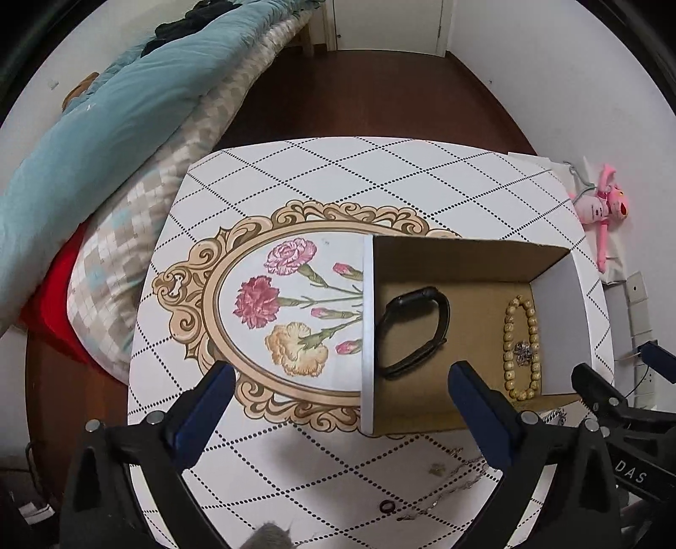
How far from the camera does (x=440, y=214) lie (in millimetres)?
250

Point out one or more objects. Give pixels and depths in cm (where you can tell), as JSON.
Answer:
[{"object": "small black ring", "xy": [387, 506]}, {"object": "table", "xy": [338, 178], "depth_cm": 27.3}, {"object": "wooden bead bracelet", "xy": [522, 346]}, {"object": "black watch band", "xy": [412, 332]}, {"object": "open cardboard box", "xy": [465, 258], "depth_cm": 18.1}]

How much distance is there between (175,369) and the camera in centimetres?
20.6

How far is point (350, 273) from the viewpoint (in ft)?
0.760

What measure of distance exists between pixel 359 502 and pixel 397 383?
0.110m

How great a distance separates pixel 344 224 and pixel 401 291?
87mm

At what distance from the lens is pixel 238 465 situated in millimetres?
174

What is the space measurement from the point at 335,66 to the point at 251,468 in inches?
75.87

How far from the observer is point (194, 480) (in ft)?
0.544

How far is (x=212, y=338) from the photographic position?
21.7cm

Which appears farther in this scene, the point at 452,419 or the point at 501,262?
the point at 501,262

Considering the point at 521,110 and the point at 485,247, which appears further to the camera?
the point at 521,110

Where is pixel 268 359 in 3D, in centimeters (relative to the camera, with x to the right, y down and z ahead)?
(-6.0, 6.1, 20.8)

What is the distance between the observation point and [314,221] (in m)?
0.253

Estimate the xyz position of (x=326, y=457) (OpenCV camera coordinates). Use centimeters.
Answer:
(-1.1, 13.7, 17.7)

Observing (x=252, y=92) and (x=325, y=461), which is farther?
(x=252, y=92)

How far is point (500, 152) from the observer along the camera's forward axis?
91.0 centimetres

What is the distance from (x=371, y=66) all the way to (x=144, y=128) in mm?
1635
